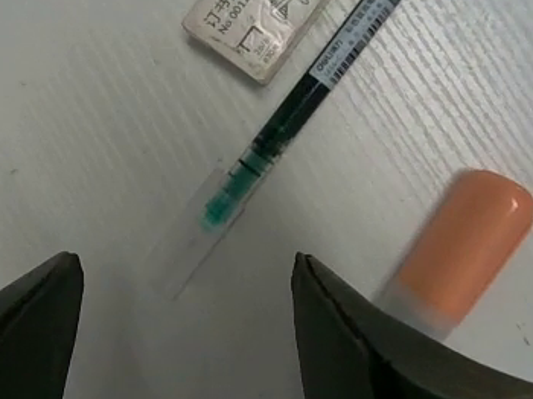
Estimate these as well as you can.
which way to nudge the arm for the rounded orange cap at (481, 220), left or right Right
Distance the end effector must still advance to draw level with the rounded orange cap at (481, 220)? 0.019 m
